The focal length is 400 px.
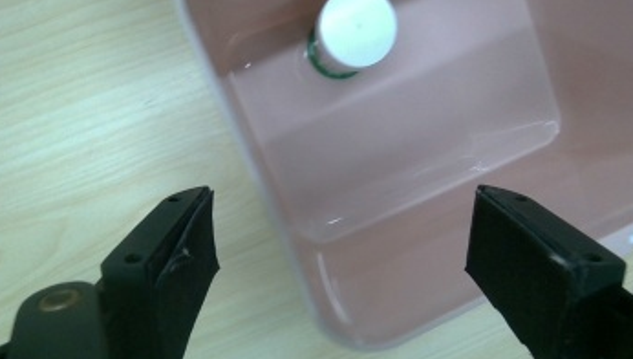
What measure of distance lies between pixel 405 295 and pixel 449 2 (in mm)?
198

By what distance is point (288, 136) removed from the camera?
259mm

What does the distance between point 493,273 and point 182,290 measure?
69 millimetres

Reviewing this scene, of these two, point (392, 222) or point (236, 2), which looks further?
point (392, 222)

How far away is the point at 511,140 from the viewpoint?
0.284 m

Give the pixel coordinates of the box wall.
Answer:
[282, 215]

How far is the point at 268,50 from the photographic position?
25.1 centimetres

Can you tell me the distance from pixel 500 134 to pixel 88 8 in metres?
0.277

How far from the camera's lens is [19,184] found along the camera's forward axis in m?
0.234

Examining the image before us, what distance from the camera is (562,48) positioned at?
0.873 feet

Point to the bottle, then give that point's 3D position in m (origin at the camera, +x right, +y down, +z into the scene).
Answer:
[357, 26], at (0.021, -0.078, 0.205)

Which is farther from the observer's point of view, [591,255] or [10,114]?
[10,114]

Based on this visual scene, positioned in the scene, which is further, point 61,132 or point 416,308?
point 61,132

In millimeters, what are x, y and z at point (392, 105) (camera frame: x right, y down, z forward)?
(50, -49, 268)

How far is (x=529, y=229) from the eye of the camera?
8.0cm

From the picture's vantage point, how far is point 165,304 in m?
0.071

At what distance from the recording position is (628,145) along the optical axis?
0.773ft

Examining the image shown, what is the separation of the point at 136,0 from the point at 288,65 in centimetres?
9.7

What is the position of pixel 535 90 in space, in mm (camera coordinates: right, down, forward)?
(153, -62, 283)
